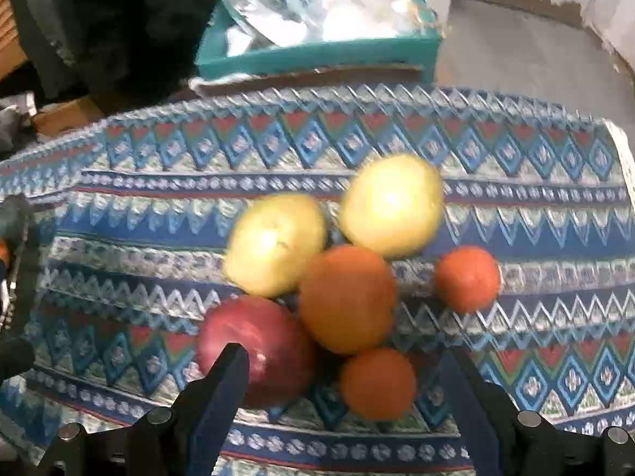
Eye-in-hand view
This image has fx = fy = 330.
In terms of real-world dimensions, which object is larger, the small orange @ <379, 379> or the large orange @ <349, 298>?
the large orange

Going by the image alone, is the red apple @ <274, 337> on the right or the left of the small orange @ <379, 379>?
left

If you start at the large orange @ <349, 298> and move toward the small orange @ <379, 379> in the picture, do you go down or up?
down

